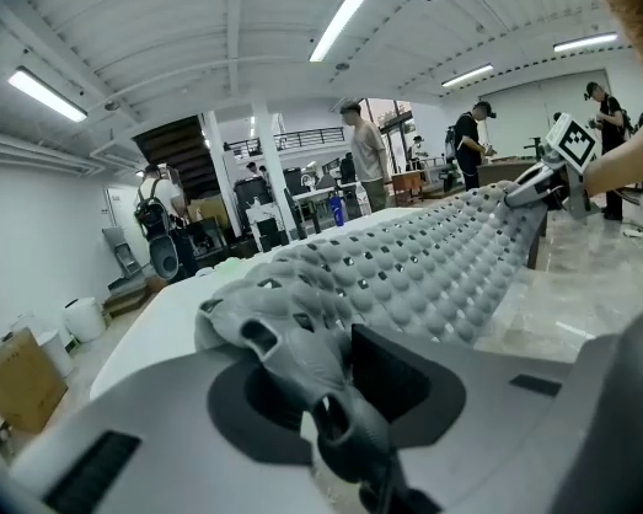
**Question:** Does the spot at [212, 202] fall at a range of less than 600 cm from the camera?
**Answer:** Yes.

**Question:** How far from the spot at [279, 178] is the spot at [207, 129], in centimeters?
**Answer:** 169.6 cm.

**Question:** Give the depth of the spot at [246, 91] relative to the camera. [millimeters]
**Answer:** 2203 mm.

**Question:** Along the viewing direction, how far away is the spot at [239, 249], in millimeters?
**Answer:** 2720 mm.

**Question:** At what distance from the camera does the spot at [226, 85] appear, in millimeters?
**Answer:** 1980 mm.

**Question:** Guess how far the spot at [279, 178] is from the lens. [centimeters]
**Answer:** 276.7 cm.

